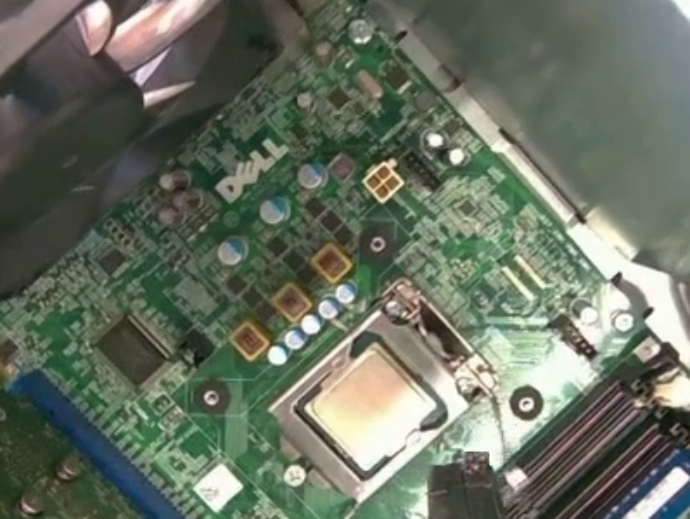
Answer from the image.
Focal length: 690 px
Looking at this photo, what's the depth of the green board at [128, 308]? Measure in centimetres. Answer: That's 23.6 cm.
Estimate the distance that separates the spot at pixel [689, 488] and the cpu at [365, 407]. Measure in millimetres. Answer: I get 106 mm.
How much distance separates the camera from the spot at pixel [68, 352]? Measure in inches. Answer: Roughly 9.4 in from the viewpoint.
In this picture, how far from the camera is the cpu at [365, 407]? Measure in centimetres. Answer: Roughly 23.0 cm.
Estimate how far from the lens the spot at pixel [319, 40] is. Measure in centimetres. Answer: It's about 22.3 cm away.
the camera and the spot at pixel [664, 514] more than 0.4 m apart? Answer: nope
